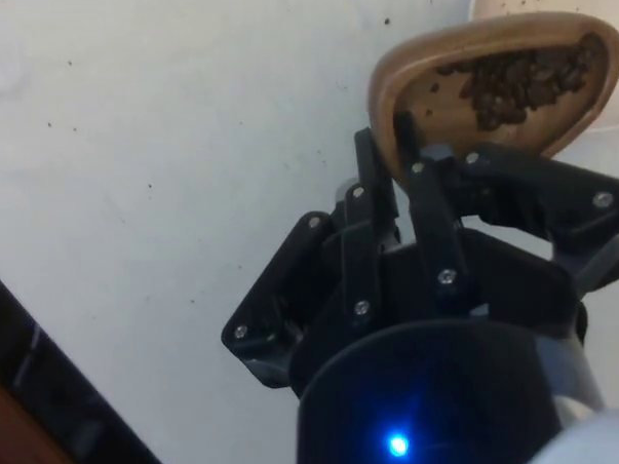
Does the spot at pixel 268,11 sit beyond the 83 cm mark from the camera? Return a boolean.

False

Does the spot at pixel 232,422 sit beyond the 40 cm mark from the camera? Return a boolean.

True

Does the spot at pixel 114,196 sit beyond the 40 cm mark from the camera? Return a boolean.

True

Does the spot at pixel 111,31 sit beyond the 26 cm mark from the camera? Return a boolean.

True

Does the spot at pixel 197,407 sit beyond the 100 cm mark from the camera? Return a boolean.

False

